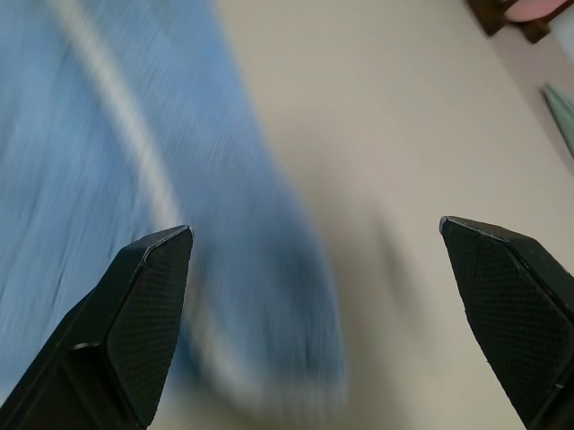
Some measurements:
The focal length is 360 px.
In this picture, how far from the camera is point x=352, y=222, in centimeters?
Approximately 16.6 centimeters
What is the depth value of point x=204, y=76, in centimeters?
Approximately 16.2 centimeters
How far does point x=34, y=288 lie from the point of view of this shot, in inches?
Approximately 4.0 inches
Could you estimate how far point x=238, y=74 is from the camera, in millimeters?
Approximately 173 millimeters
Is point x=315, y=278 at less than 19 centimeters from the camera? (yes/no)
Yes
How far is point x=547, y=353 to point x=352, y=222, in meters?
Approximately 0.108 meters
